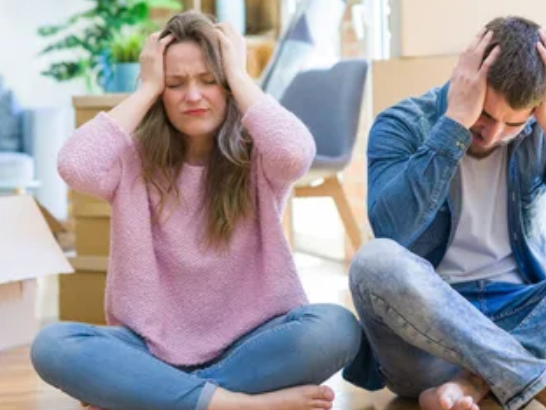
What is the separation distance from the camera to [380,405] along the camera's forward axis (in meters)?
2.17

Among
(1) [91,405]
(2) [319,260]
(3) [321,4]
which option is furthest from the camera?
(2) [319,260]

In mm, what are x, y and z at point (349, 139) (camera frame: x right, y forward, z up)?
(248, 4163, 214)

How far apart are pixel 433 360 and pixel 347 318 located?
156mm

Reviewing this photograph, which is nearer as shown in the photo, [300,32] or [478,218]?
[478,218]

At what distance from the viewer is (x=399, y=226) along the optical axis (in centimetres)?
199

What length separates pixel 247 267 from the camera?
212 centimetres

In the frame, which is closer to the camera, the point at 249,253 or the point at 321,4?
the point at 249,253

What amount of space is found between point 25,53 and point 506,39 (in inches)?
182

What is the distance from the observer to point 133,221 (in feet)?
6.85

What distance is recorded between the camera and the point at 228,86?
2.14 metres

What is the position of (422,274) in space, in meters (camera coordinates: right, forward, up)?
(0.23, 1.92, -0.10)

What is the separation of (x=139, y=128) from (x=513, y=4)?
114 cm

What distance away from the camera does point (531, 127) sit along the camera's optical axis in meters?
2.01

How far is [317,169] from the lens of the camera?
4.09 metres

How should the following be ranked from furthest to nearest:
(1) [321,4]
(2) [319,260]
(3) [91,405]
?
(2) [319,260] > (1) [321,4] > (3) [91,405]

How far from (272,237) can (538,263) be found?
0.44 metres

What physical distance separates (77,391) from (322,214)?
3.49 meters

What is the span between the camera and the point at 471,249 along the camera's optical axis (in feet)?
6.84

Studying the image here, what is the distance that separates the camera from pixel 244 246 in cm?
211

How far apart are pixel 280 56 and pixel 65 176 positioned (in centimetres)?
184

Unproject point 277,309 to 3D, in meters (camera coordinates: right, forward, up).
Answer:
(0.01, 2.11, -0.17)

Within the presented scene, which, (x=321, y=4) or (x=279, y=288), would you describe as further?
(x=321, y=4)
